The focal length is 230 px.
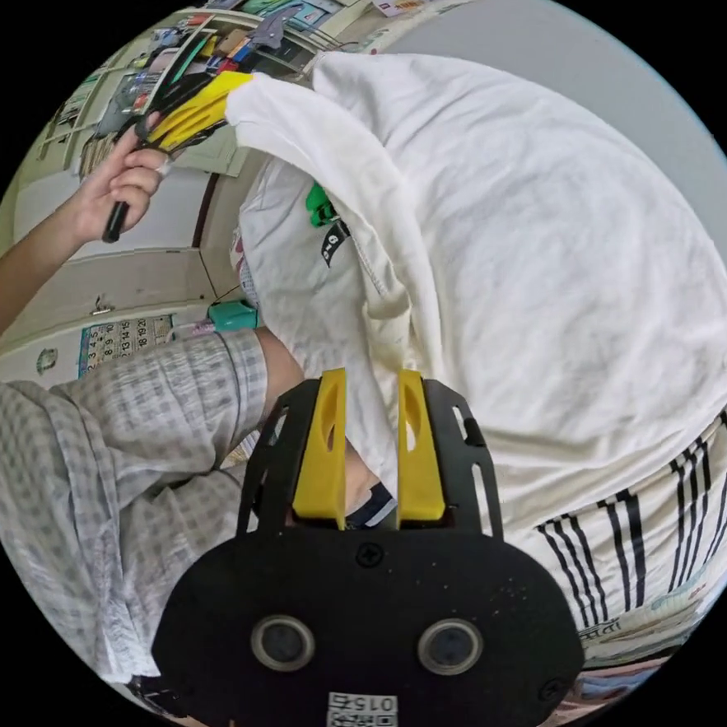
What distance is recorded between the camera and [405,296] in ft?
1.051

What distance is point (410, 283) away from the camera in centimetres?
31.4

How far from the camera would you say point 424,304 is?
30.1cm

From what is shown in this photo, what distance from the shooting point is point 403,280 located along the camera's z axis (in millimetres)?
321

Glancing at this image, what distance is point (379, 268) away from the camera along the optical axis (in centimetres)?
32.9

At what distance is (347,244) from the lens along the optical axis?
387mm
